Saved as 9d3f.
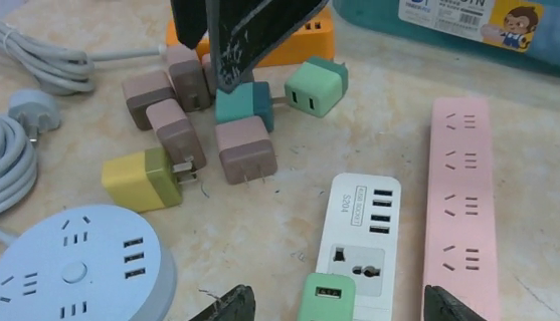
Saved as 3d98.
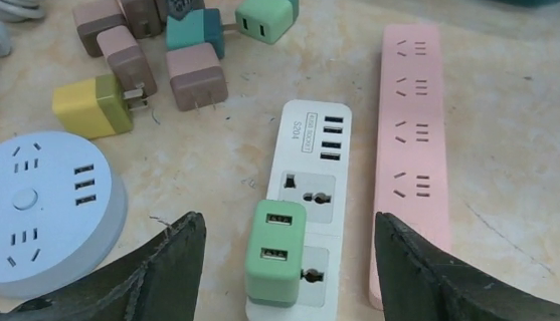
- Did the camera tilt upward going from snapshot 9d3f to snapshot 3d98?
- no
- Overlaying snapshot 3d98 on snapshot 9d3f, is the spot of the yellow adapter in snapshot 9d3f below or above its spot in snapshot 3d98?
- below
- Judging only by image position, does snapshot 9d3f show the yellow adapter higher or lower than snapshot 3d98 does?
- lower
